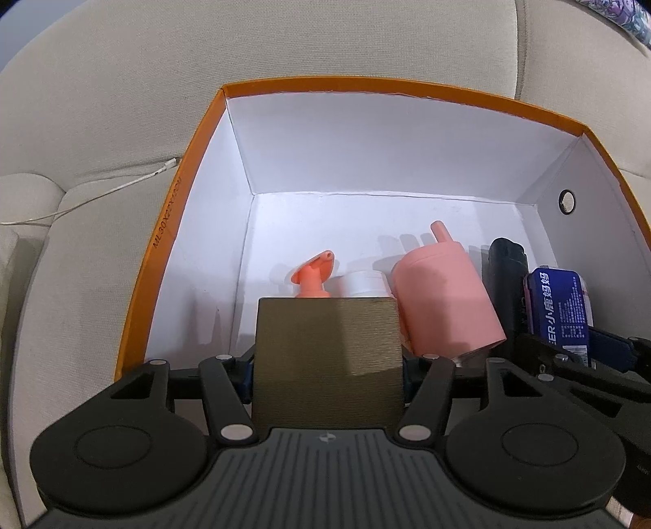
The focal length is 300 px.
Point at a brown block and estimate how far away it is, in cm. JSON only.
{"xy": [326, 354], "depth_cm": 10.9}
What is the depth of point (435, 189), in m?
0.252
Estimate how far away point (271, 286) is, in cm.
22.2
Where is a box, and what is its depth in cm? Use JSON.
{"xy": [195, 191], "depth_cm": 14.6}
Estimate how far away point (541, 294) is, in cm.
15.2
